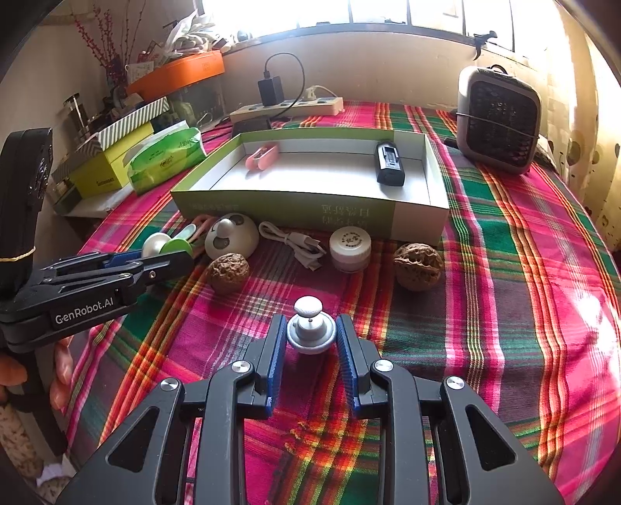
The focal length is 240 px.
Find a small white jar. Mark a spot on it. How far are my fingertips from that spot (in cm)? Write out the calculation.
Where the fingertips would meet: at (310, 326), depth ~ 12.9 cm
Small white jar: at (350, 248), depth ~ 14.6 cm
Ahead = object depth - fingertip depth = 14.6 - 12.9 = 1.7 cm
Right of the fingertips ~ 2.4 cm
Down from the fingertips ~ -4.4 cm
Straight-line distance = sqrt(ahead**2 + right**2 + down**2) = sqrt(1.7**2 + 2.4**2 + (-4.4)**2) = 5.3 cm
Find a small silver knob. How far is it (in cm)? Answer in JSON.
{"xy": [310, 330], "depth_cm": 10.9}
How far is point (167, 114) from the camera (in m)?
0.47
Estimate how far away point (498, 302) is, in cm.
12.2
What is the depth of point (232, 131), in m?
0.39
